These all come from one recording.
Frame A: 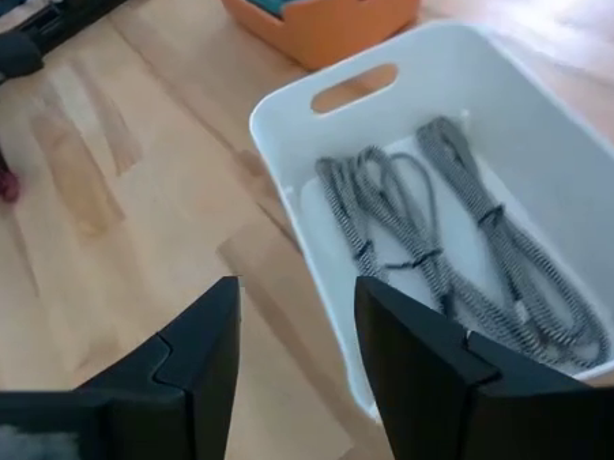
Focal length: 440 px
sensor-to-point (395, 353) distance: 8.4 centimetres
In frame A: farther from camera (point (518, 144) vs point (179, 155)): Point (179, 155)
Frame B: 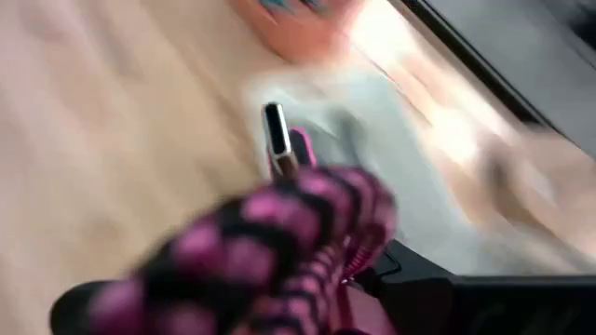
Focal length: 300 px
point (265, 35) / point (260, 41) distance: 1.8 centimetres
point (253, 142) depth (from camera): 33.8 centimetres
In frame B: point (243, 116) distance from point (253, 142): 3.5 centimetres
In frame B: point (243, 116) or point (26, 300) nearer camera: Point (26, 300)
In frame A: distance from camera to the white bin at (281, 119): 27.1 centimetres
